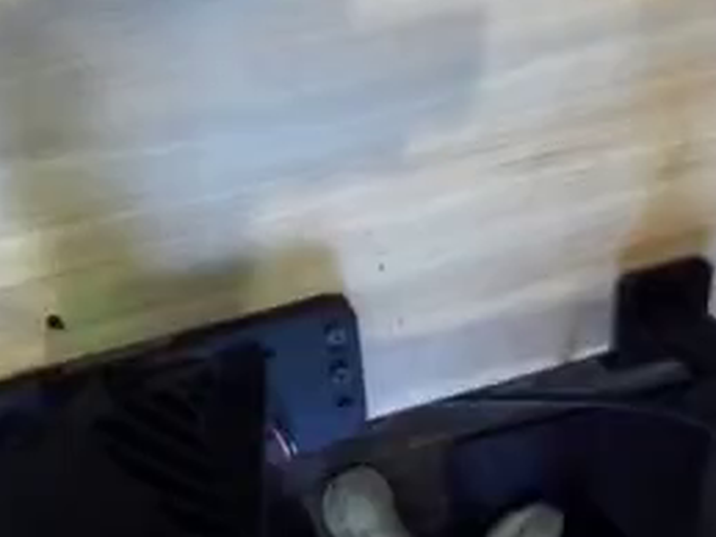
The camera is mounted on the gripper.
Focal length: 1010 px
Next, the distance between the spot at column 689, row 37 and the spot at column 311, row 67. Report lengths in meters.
Around 0.161 meters.
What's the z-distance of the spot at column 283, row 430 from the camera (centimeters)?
Around 42.8 centimeters.
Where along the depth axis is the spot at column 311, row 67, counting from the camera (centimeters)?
Around 37.3 centimeters.
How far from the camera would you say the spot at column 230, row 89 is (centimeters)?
Around 36.6 centimeters.
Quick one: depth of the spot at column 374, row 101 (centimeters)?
Around 38.7 centimeters.
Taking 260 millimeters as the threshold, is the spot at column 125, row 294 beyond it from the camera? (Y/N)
Y.
